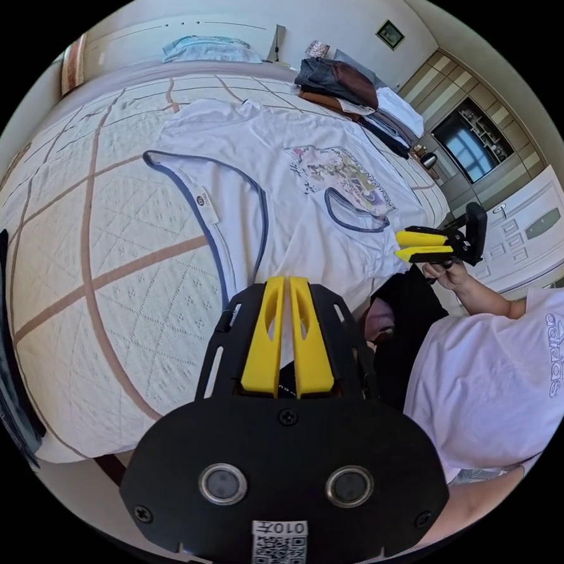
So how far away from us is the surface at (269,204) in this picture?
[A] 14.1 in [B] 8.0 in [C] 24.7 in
[B]
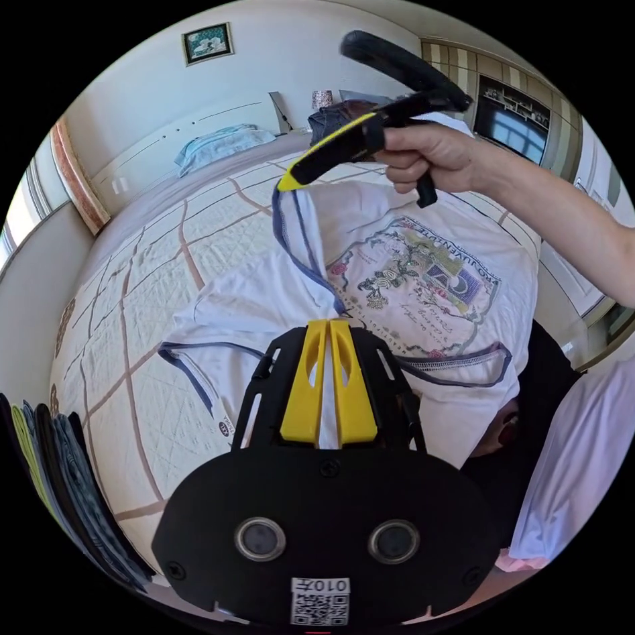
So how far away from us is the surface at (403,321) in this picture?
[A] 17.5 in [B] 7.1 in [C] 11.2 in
[B]
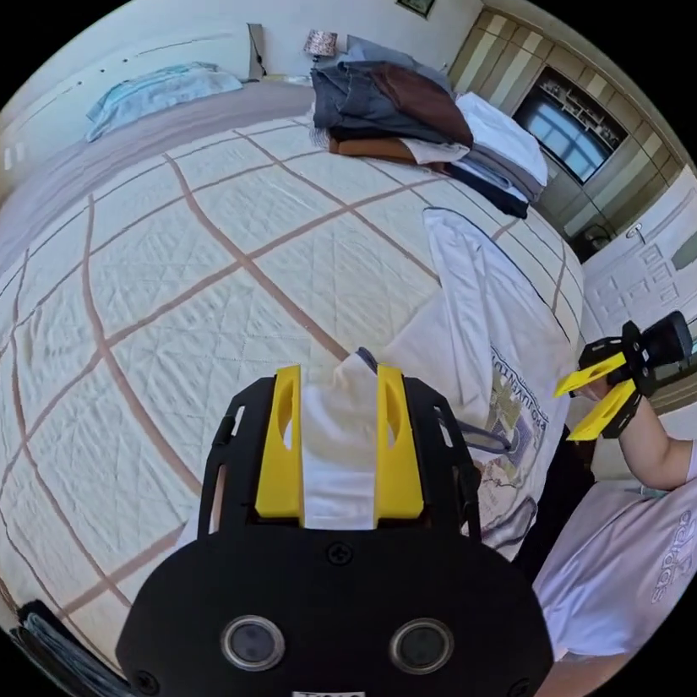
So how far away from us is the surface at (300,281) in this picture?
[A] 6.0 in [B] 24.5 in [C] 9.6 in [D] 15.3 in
[C]
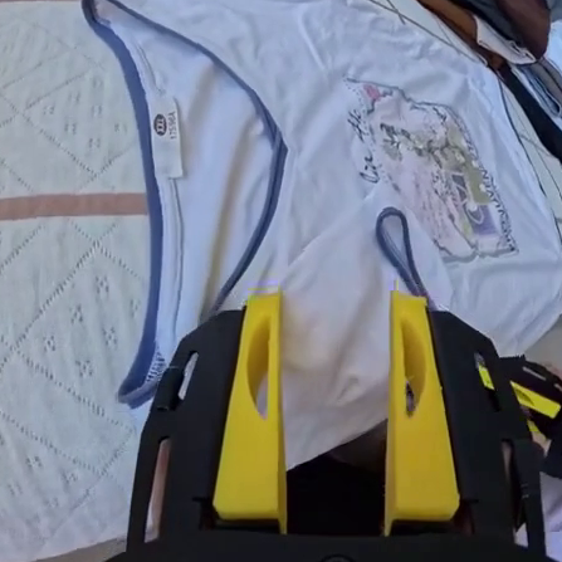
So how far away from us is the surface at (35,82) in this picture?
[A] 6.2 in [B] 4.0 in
[A]
